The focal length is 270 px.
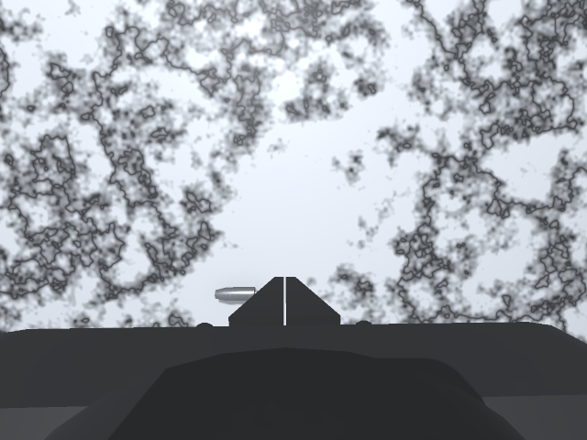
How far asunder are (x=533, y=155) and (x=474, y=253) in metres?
0.075

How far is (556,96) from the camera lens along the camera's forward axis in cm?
17.8

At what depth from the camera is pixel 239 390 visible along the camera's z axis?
0.020m

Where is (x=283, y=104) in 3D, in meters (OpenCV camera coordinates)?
(-0.006, -0.075, 0.178)

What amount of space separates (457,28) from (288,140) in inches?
5.06

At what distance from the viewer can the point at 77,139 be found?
0.588 feet

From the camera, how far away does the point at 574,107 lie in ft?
0.586

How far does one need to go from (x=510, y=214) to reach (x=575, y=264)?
0.189 ft

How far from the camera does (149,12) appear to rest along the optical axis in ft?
0.569

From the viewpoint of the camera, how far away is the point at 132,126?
0.179m

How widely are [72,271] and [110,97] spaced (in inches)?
4.69

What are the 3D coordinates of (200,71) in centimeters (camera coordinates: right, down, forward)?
(-6.0, -9.6, 17.6)

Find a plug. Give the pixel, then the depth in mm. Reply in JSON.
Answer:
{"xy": [235, 293], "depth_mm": 179}

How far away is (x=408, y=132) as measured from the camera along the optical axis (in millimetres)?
180

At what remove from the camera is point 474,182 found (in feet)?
0.598
